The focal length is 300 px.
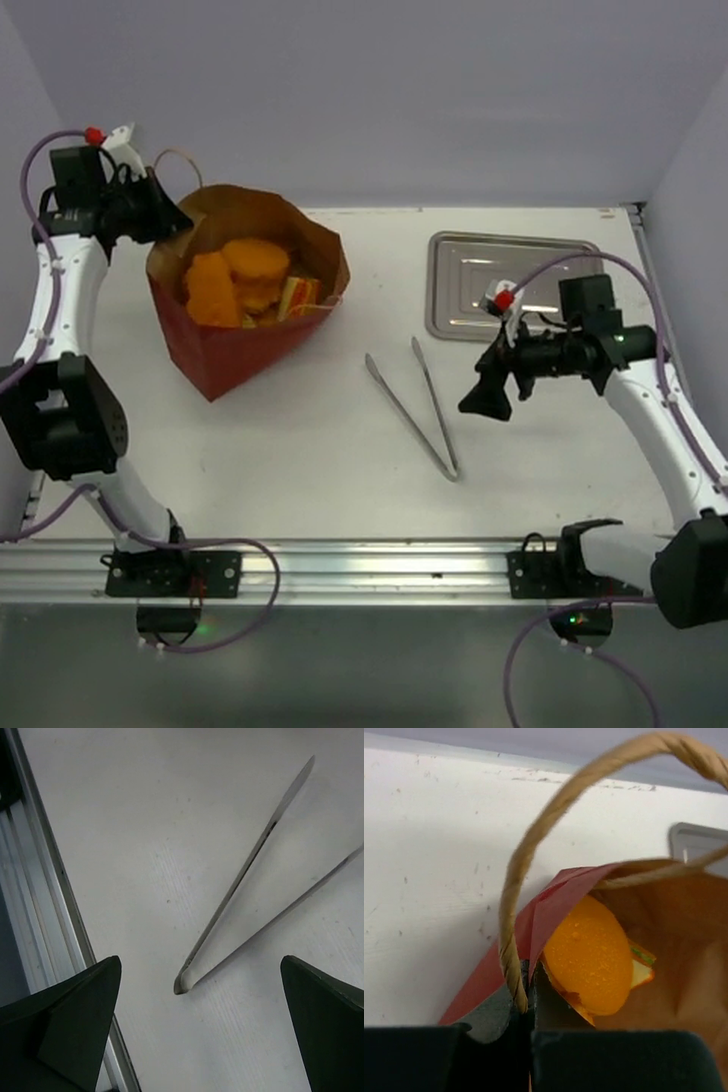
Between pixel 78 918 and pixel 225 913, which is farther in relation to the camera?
pixel 78 918

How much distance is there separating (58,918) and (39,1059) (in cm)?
34.2

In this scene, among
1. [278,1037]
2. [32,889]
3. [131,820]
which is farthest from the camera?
[32,889]

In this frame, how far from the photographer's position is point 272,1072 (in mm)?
284

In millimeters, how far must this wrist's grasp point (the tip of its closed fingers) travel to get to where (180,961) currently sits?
188

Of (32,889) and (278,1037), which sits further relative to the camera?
(32,889)

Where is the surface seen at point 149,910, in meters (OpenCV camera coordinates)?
(-0.037, 0.001, 0.355)

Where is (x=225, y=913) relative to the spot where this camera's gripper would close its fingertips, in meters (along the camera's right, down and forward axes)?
(0.038, -0.017, 0.174)

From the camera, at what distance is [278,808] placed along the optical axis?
12.51 inches

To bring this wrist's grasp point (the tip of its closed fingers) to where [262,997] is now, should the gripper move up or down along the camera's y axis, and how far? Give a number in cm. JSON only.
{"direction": "down", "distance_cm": 6.8}

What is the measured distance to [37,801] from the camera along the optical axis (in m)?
0.443

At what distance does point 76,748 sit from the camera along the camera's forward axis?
431 millimetres

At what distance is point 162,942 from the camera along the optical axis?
34.4cm

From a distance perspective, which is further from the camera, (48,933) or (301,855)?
(48,933)

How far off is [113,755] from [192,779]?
123mm

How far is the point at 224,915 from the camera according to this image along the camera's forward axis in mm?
323

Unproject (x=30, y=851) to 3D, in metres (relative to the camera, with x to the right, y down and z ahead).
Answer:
(-0.210, -0.082, 0.429)

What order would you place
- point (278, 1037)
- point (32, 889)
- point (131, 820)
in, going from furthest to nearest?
1. point (32, 889)
2. point (131, 820)
3. point (278, 1037)

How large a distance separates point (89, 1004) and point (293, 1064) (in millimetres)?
248

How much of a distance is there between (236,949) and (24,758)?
1.390 ft

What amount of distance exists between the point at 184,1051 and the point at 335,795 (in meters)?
0.314

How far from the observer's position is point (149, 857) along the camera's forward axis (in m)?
0.365

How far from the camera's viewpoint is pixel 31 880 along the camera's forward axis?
42.2cm

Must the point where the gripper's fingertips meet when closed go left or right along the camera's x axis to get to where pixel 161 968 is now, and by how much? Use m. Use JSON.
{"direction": "left", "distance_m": 0.033}

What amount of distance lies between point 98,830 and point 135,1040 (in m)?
0.264

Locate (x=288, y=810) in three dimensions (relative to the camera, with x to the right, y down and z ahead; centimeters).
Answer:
(11.5, -10.6, 31.4)

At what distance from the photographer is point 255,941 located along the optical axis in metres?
0.308
